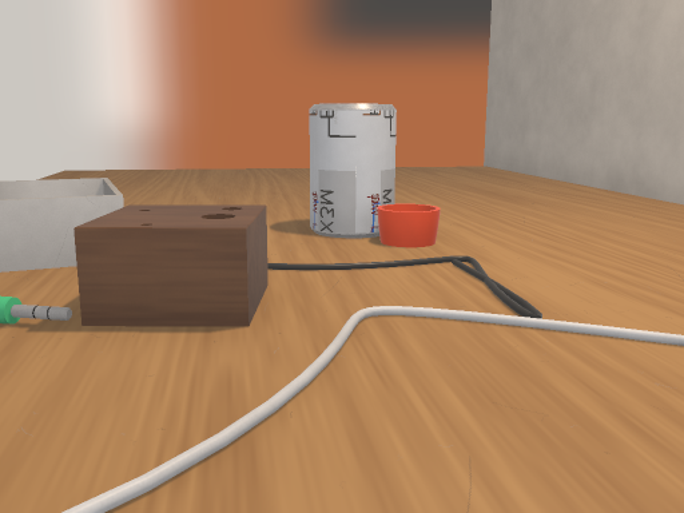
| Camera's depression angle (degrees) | 12 |
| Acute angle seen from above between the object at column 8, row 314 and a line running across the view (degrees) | 11 |
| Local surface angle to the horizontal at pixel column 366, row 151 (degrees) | 90 |
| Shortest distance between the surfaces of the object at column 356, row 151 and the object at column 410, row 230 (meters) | 0.005 |
